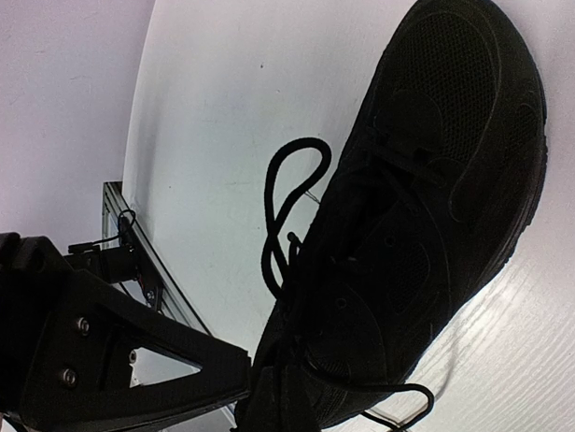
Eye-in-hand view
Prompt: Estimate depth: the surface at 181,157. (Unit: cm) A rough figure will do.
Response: 40 centimetres

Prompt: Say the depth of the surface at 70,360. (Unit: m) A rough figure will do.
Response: 0.09 metres

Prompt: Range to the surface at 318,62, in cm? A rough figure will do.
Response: 23 centimetres

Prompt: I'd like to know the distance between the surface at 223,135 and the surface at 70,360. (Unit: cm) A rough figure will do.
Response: 27 centimetres

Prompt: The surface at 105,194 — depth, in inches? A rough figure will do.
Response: 24 inches

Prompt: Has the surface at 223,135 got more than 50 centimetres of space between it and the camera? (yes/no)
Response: no

